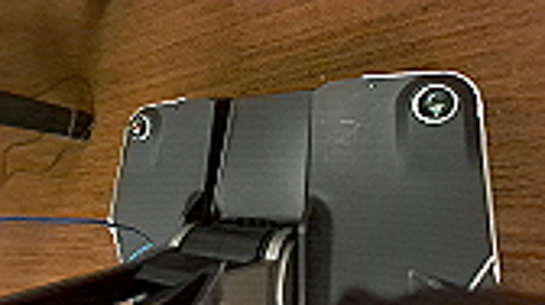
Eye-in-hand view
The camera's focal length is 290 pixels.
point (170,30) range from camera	88.1 cm.
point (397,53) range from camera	57.6 cm.
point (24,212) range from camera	116.8 cm.
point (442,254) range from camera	37.1 cm.
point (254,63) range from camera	81.1 cm.
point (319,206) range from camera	42.8 cm.
